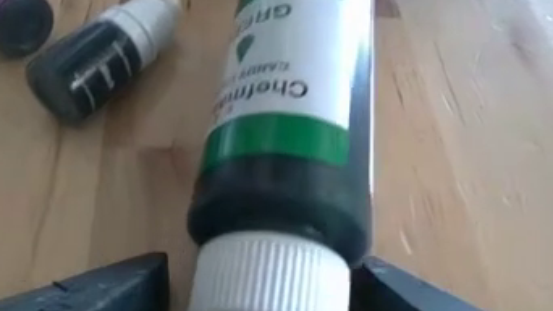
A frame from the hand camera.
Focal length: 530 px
(1) depth of pixel 325,295
Give it in cm. No need to be exact.
Solution: 8
(2) camera to pixel 157,295 longer than camera to pixel 256,4? (Y/N)
Solution: N
(3) Quick one: depth of pixel 265,101? Give it in cm. No need to be exact.
Solution: 10
(4) Is pixel 450,240 nearer than 5 cm to the camera or not? (Y/N)
Solution: N
(5) In the actual world, pixel 325,295 is how far from pixel 335,143? Give it in cm. No need to be exact.
Solution: 3
(6) Give me the depth of pixel 484,282. Give it in cm. No need to be exact.
Solution: 12
(7) Check: pixel 335,143 nearer than 7 cm to camera? (Y/N)
Solution: N
